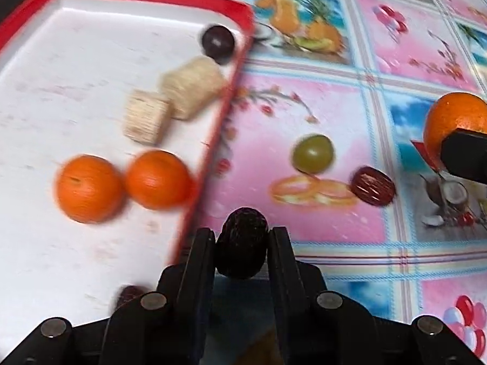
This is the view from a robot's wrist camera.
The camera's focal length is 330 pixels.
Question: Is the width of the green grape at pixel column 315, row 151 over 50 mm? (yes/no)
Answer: No

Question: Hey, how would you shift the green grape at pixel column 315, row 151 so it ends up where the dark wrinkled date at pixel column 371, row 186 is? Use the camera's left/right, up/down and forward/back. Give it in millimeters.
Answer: 34 to the right, 20 down, 6 back

